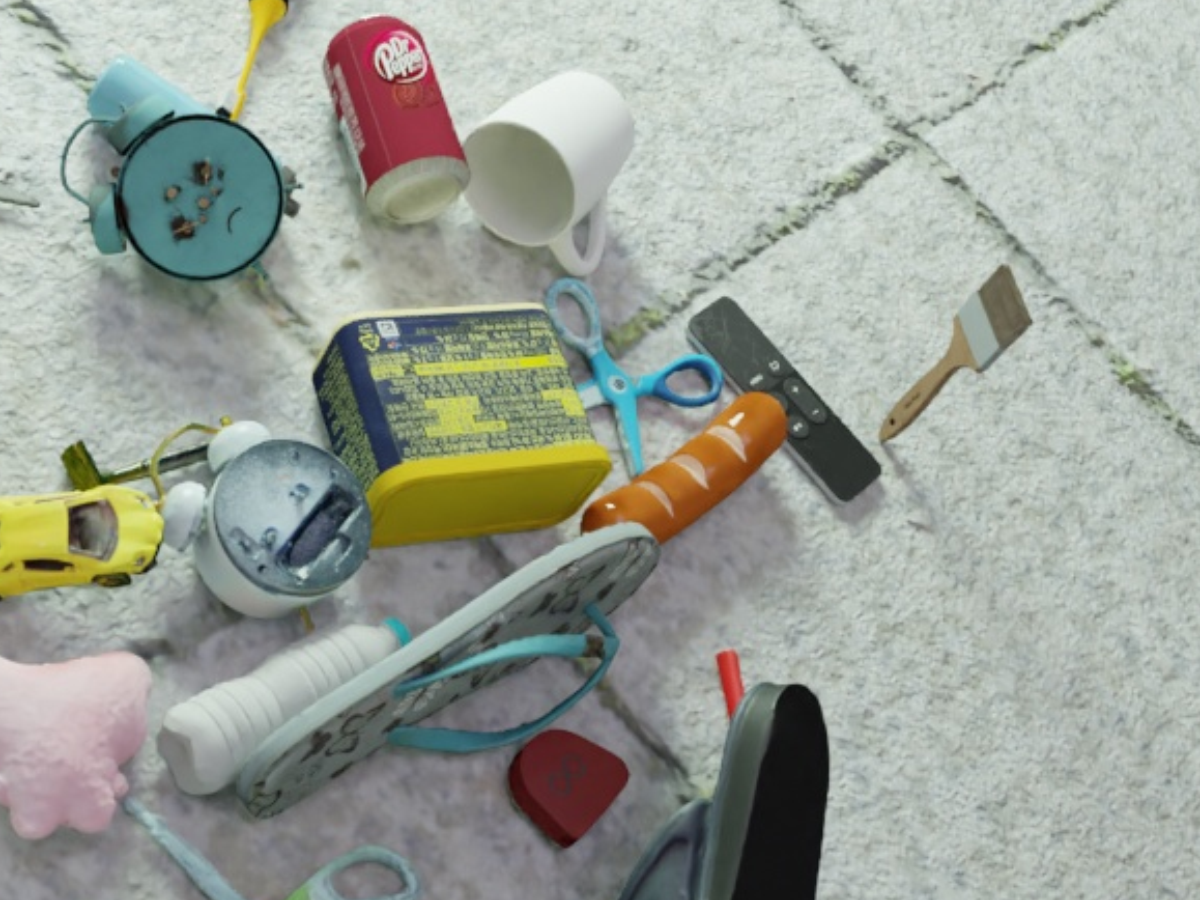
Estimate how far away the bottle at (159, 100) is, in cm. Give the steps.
Endpoints: (100, 72), (294, 192)
Actual size ≈ 12.7 cm
Size in pixels = √((294 - 100)² + (192 - 72)²) = 228 px
Focal length ≈ 1900 px
Depth = focal length · actual size / size in pixels = 1900 · 12.7 / 228 = 105.8 cm
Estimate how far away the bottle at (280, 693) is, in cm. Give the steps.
Endpoints: (166, 765), (409, 637)
Actual size ≈ 13.2 cm
Size in pixels = √((409 - 166)² + (765 - 637)²) = 275 px
Depth = focal length · actual size / size in pixels = 1900 · 13.2 / 275 = 91.2 cm
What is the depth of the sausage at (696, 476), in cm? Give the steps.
Endpoints: (584, 533), (774, 397)
Actual size ≈ 13.2 cm
Size in pixels = √((774 - 584)² + (533 - 397)²) = 234 px
Depth = focal length · actual size / size in pixels = 1900 · 13.2 / 234 = 107.2 cm
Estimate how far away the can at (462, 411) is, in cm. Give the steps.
Endpoints: (329, 447), (607, 448)
Actual size ≈ 14.8 cm
Size in pixels = √((607 - 329)² + (448 - 447)²) = 278 px
Depth = focal length · actual size / size in pixels = 1900 · 14.8 / 278 = 101.2 cm
